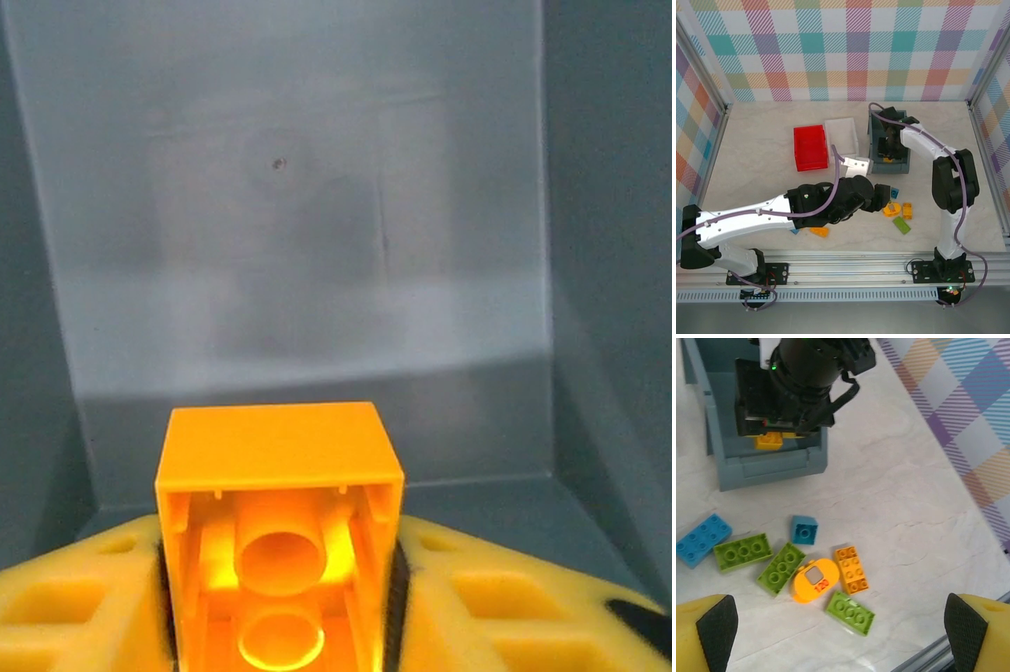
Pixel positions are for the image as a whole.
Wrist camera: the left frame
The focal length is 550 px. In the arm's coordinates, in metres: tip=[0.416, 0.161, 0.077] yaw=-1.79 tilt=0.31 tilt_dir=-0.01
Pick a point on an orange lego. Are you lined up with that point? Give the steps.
Orange lego: at (279, 469)
Where the gripper would land: (278, 545)
Gap right in the picture ≈ 0.001 m
Gap up in the picture ≈ 0.020 m
Picture right, in the arm's axes = (cos(yaw), sin(yaw)) = (cos(-1.79), sin(-1.79)) = (-0.217, -0.976)
Picture up, in the arm's axes = (-sin(yaw), cos(yaw)) = (0.976, -0.217)
Move = gap right × picture right + gap up × picture up = 0.001 × (-0.217, -0.976) + 0.020 × (0.976, -0.217) = (0.019, -0.005) m
Goal = tip + move = (0.416, 0.161) + (0.019, -0.005) = (0.435, 0.156) m
Distance to move = √(0.019² + (-0.005)²) = 0.01965 m
Lined up (within 0.02 m)? 0.01965 < 0.02, so yes
